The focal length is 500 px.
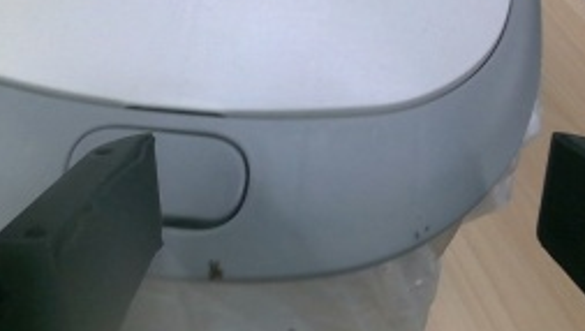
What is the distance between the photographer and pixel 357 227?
0.366 ft

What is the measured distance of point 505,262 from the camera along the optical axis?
0.354m

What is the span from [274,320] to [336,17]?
0.262 feet

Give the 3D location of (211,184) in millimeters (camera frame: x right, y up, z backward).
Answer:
(-18, -4, -113)

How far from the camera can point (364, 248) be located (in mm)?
111

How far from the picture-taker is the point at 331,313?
0.407 feet

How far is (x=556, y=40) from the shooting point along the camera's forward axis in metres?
0.428

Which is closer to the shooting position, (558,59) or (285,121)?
(285,121)

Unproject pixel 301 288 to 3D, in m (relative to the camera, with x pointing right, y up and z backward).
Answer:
(0.002, -0.029, -0.123)

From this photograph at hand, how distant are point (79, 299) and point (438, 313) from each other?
31.0 cm

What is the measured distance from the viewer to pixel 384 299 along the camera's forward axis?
12.1 cm

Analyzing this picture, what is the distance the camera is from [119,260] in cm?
7.9

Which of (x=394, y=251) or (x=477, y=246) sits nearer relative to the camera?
(x=394, y=251)

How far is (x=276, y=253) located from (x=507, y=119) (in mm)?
65

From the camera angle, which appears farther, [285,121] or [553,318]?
[553,318]

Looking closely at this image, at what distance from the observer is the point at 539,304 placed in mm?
342

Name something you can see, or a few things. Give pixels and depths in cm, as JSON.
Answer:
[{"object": "rounded push panel", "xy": [197, 167], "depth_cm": 11.4}, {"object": "bin", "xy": [220, 3], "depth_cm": 13.1}]

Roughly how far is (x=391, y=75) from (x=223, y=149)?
4.4 cm
